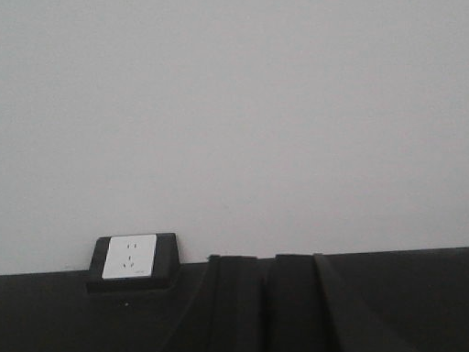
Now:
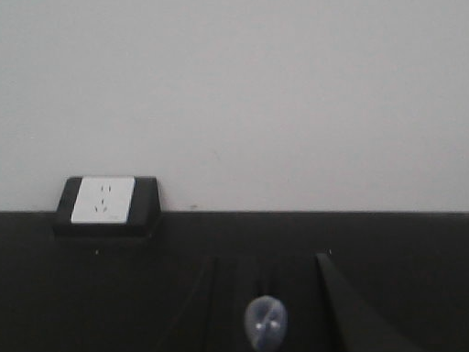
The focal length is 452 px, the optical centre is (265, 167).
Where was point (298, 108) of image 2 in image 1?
[296, 164]
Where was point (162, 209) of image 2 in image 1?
[181, 261]
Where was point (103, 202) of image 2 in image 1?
[129, 258]
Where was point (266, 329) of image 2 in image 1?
moved
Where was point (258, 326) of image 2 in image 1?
moved
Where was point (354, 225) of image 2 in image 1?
[355, 265]
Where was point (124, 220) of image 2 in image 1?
[149, 273]
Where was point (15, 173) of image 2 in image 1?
[50, 238]
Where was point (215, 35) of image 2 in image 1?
[221, 108]
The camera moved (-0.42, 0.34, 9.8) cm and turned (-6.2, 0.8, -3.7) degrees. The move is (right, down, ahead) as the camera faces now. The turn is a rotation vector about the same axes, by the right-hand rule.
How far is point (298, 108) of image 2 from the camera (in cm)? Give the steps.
Match in image 1: (296, 164)
Lens distortion: small
Corrected for the turn = (296, 164) rotated by (6.2, -0.8, 3.7) degrees = (292, 117)
Parallax in y = 117 − 108 = 9 px, too small to triangulate
Estimated depth ≈ 70.3 cm
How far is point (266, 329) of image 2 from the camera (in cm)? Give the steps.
Match in image 1: it moved, so can't triangulate
Estimated depth ≈ 9.0 cm
